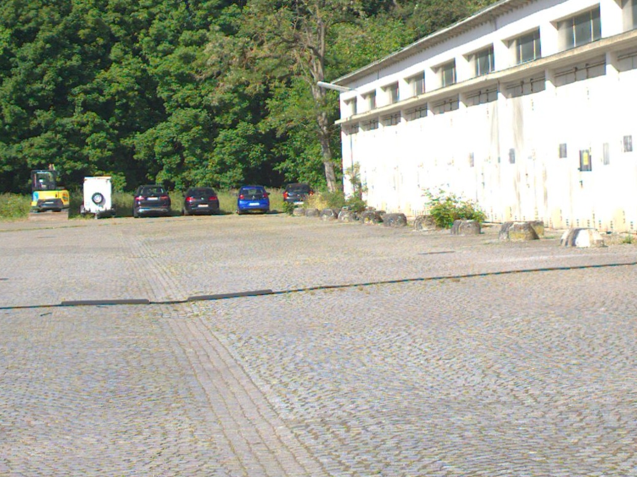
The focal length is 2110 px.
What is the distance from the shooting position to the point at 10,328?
79.3 ft

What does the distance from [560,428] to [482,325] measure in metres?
8.71

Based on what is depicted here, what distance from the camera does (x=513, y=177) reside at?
56.8 meters

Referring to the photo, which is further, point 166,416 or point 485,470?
point 166,416

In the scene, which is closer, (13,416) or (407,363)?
(13,416)

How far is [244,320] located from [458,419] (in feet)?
38.7

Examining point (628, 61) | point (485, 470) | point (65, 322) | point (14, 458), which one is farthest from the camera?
point (628, 61)

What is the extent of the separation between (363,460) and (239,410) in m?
3.07

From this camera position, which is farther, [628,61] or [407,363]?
[628,61]

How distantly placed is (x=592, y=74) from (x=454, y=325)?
2620cm

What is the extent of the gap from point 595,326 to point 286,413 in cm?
658

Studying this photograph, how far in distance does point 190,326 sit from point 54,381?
7255 millimetres

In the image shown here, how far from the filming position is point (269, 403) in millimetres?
15129

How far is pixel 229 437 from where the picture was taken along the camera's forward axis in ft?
42.7

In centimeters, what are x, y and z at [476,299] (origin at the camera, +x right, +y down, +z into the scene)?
(190, 73, 2539)

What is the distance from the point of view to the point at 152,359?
19.2 meters

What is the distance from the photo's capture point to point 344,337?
20738mm

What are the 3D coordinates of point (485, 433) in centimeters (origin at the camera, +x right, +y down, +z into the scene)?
(99, 115, 1260)

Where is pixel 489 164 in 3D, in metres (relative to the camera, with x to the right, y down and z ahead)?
(4.94, -2.13, 61.02)

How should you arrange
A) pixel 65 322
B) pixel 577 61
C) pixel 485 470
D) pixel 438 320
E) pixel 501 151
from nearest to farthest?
1. pixel 485 470
2. pixel 438 320
3. pixel 65 322
4. pixel 577 61
5. pixel 501 151

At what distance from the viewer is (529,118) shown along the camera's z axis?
54.9 meters

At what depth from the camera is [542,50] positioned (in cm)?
5299

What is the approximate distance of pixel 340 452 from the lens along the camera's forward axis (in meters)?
12.1
